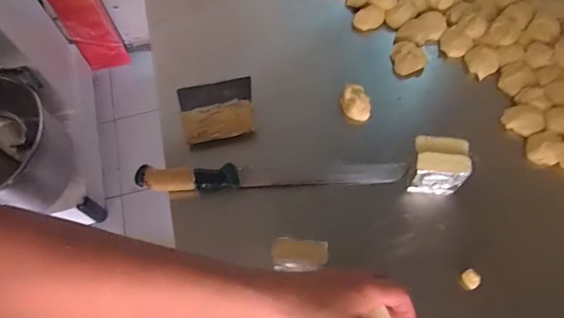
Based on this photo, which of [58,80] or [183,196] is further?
[58,80]

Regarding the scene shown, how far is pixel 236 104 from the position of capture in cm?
60.1

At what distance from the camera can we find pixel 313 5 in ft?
2.28

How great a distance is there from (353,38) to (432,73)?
12.7 centimetres

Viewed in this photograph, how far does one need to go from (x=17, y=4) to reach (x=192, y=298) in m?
1.10

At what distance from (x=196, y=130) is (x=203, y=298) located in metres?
0.28

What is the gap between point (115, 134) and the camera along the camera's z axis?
5.246 feet

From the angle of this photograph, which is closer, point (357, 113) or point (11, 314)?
point (11, 314)

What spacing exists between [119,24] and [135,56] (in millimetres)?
145

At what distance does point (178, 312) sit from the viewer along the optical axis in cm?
34.7

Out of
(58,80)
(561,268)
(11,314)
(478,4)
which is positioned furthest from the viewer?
(58,80)

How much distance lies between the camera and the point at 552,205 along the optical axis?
1.769ft

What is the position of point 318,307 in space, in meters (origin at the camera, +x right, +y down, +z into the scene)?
(0.029, 0.121, 0.357)

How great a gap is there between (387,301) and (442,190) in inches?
7.79

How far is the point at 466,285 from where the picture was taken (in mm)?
496

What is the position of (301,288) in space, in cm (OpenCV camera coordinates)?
(1.7, 10.9, 36.8)

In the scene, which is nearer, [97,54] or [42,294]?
[42,294]

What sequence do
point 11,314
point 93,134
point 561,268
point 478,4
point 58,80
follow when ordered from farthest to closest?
point 93,134
point 58,80
point 478,4
point 561,268
point 11,314

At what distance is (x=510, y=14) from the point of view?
62.2 centimetres

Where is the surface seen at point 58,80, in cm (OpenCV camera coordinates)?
(-68.6, -24.1, 134.5)

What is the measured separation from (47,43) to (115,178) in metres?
0.49

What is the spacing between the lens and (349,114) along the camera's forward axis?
0.59 m

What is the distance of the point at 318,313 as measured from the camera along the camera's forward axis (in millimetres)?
354
